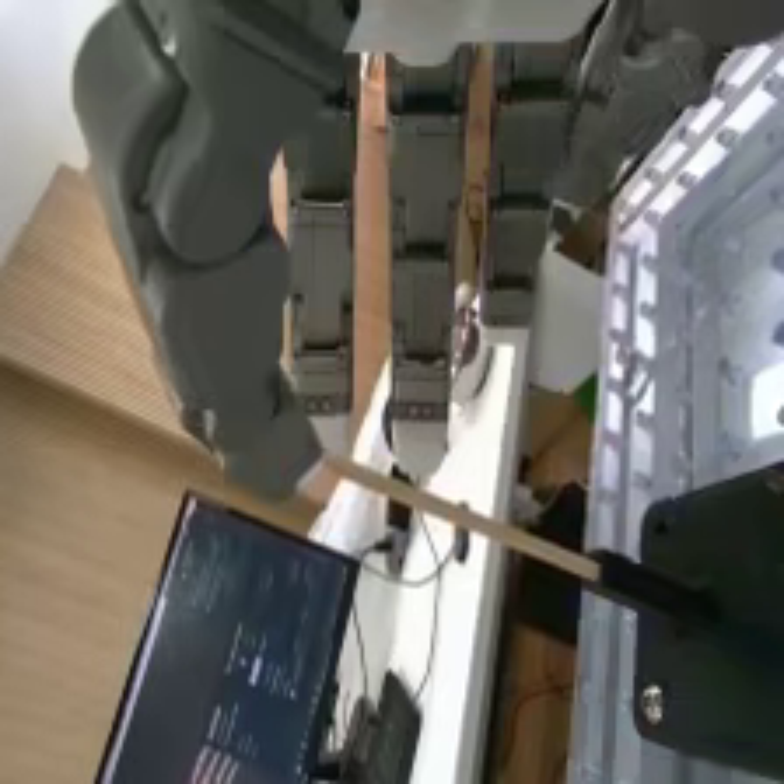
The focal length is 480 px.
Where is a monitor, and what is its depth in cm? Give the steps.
Location: (232, 677)
Endpoints: (144, 638), (331, 696)
Span in the image = √((331 − 144)² + (696 − 638)²) = 196 px
True span ≈ 32.4 cm
Depth = focal length × true span / span in the image = 480 × 32.4 / 196 = 79.3 cm
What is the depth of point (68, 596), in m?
2.22
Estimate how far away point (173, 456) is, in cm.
249.9
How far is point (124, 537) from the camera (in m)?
2.34
